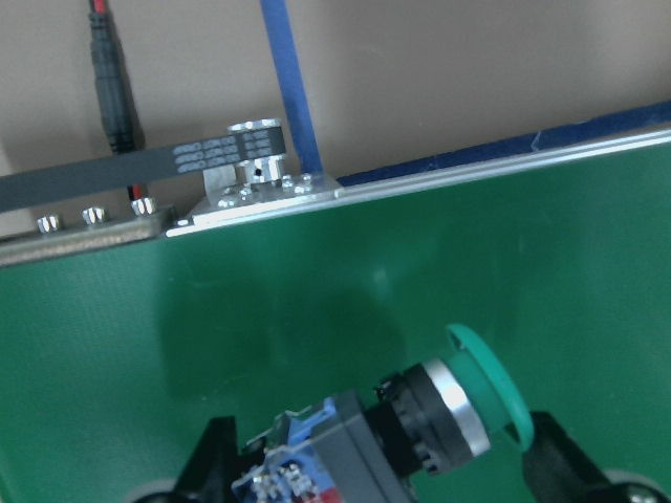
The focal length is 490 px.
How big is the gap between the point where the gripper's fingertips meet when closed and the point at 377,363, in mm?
21

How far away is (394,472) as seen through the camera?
4.73 inches

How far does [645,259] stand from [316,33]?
15.4 cm

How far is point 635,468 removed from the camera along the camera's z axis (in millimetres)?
193

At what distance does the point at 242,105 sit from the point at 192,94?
0.021m

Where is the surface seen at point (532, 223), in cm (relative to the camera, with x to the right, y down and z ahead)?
(6.4, -1.0, 16.1)

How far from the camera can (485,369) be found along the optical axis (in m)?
0.126

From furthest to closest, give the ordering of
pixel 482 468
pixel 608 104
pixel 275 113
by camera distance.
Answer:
pixel 608 104
pixel 275 113
pixel 482 468

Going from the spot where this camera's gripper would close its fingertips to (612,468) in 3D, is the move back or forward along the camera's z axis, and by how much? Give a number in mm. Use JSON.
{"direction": "forward", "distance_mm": 31}

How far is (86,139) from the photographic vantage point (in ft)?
0.663

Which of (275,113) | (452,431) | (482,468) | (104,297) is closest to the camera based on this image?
(452,431)

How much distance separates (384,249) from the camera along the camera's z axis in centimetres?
15.6

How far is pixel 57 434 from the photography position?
15.6cm

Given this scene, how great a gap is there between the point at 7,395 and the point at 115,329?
4.0 centimetres

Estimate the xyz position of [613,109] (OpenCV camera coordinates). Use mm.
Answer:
(132, -69, 232)

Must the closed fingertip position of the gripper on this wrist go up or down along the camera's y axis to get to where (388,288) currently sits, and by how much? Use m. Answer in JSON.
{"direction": "up", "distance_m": 0.046}

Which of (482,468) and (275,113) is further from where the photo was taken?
(275,113)

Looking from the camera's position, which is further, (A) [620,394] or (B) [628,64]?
(B) [628,64]

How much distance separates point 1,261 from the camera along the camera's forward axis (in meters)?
0.140

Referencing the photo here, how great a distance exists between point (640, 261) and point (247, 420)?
5.78 inches

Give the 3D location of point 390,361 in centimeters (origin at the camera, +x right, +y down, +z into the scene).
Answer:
(1.8, 3.7, 16.6)

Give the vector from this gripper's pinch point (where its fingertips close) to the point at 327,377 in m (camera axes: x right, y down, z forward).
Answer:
(-0.016, -0.015, 0.004)

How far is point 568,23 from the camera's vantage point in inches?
8.61

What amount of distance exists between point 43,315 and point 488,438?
132 mm

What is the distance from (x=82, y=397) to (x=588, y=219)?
0.576 feet

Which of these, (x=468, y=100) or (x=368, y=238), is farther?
(x=468, y=100)

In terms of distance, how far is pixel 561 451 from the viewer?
0.121 meters
